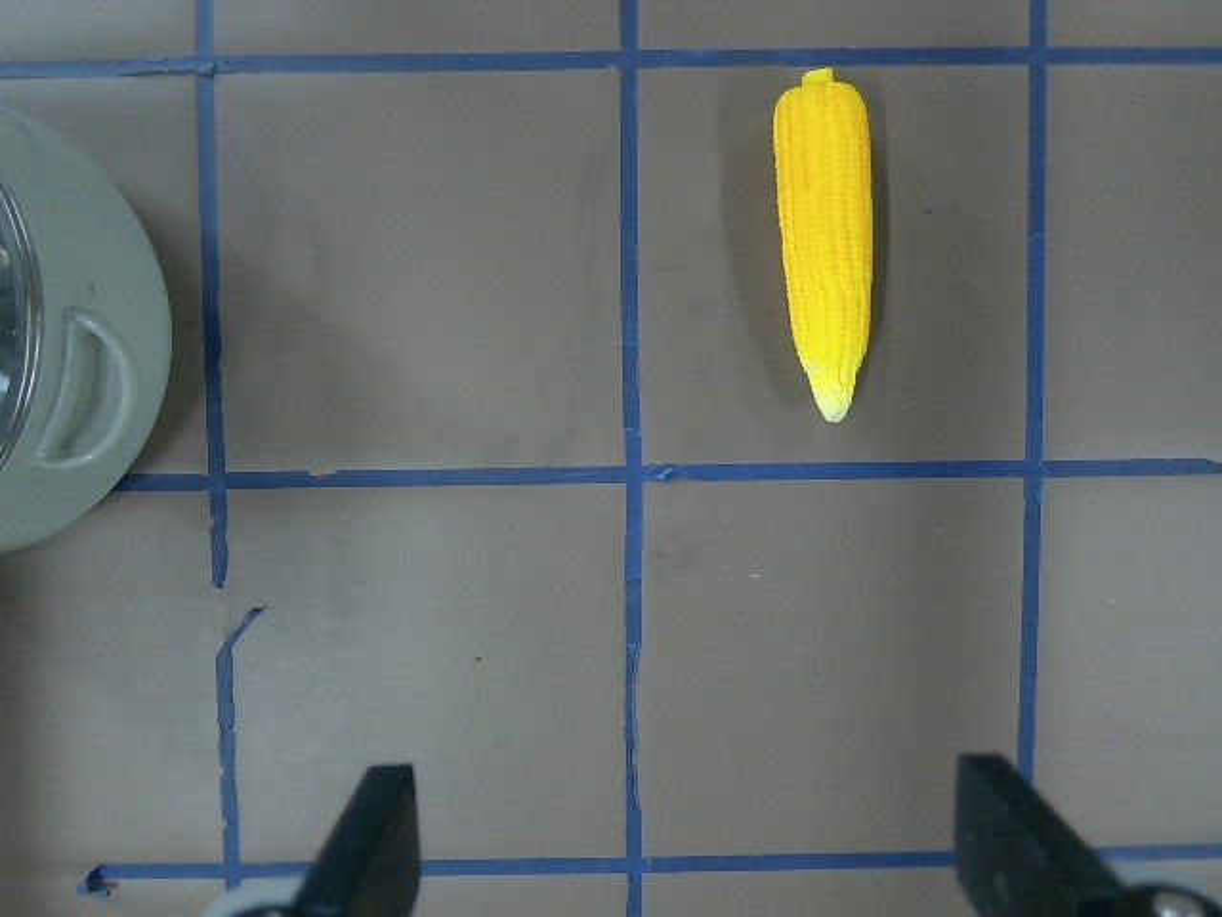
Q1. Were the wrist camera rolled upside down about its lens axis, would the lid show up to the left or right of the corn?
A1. right

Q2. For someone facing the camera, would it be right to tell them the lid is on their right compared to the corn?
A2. yes

